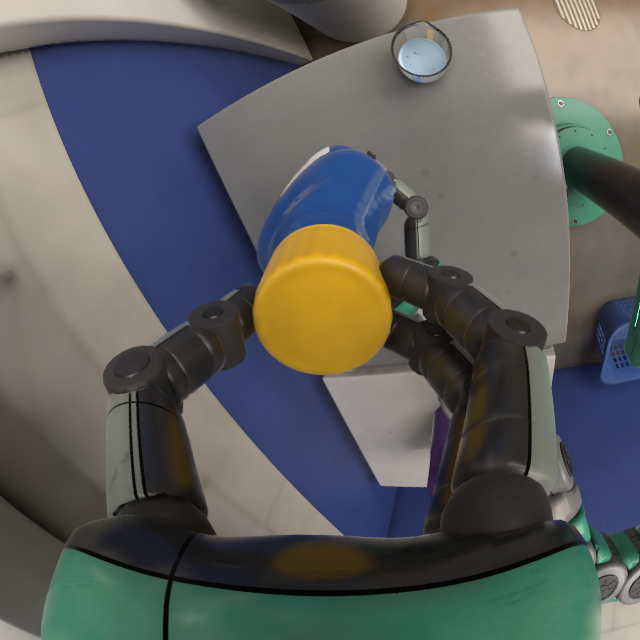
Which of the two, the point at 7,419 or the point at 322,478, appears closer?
the point at 7,419

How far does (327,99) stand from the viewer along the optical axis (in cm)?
40.1

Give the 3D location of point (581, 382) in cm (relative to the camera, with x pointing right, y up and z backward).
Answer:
(144.3, -34.5, -132.1)

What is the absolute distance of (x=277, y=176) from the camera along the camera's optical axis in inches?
19.83

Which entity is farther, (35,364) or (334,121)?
(334,121)

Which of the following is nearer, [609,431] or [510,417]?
[510,417]

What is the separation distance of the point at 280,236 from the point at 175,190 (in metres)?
0.422

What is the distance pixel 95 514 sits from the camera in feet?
0.905

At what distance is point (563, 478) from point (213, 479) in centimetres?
50.5

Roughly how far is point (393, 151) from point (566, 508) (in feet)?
1.746

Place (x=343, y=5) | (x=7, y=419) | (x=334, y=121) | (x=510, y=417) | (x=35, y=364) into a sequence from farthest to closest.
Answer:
(x=343, y=5) → (x=334, y=121) → (x=35, y=364) → (x=7, y=419) → (x=510, y=417)

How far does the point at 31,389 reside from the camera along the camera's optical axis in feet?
0.807

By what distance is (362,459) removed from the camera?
40.33 inches

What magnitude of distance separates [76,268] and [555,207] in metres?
0.686

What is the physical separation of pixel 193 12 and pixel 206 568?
814mm

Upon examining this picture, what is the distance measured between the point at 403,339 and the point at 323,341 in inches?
1.20

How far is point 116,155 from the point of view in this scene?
36.5cm

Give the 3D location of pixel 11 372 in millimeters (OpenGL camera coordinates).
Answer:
(-334, -57, -227)

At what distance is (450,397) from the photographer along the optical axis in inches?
3.64

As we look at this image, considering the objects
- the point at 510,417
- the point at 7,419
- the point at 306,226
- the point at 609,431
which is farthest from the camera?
the point at 609,431

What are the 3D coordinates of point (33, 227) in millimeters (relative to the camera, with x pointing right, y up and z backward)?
(-342, 110, -260)

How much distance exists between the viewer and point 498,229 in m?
0.440

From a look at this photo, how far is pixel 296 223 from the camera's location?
0.479ft
